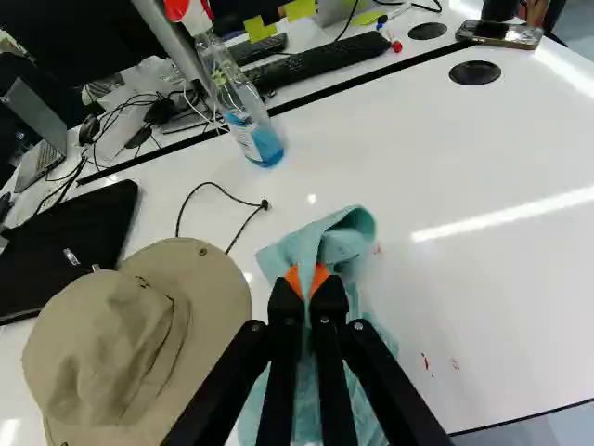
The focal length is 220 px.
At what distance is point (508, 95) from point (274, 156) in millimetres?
429

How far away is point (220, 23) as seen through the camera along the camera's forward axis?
0.50 meters

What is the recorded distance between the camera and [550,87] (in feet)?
1.19

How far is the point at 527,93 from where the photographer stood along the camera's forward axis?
37.0cm

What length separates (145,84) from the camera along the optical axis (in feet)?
2.04

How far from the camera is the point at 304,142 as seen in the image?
45.0cm

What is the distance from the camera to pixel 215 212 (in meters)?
0.41

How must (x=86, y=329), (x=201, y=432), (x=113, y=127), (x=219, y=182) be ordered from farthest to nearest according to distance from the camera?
(x=113, y=127)
(x=219, y=182)
(x=86, y=329)
(x=201, y=432)

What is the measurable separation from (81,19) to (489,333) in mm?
868

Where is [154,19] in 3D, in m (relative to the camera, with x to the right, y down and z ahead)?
(-0.258, -0.360, 0.364)

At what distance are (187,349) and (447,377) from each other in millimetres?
287

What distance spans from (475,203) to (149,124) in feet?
2.64

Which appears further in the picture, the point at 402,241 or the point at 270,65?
the point at 270,65

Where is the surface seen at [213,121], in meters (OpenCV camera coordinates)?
(-0.232, -0.278, 0.559)

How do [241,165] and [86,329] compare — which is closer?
[86,329]

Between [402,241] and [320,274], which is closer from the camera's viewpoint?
[320,274]

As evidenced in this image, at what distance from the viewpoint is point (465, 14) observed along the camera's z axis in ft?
1.78

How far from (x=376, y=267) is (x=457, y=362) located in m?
0.12

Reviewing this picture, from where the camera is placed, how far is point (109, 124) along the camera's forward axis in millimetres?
603

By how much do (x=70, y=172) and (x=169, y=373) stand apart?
0.83m

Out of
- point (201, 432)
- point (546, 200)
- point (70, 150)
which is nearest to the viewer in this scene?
point (201, 432)

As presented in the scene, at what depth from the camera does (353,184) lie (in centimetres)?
36.5

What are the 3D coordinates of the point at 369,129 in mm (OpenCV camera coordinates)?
(122, -194, 422)
